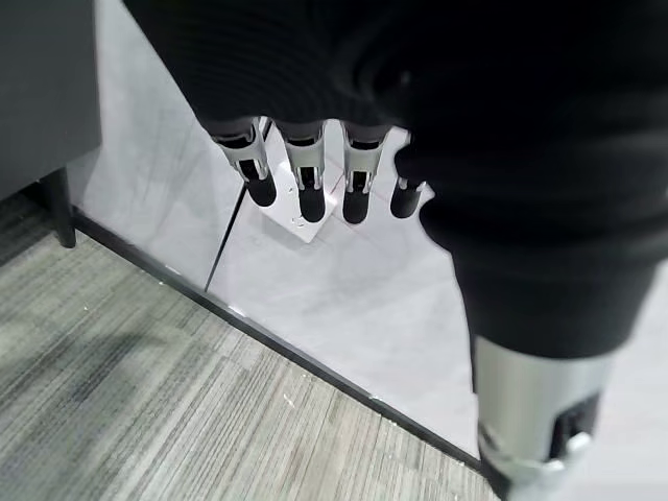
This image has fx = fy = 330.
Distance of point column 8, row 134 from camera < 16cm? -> No
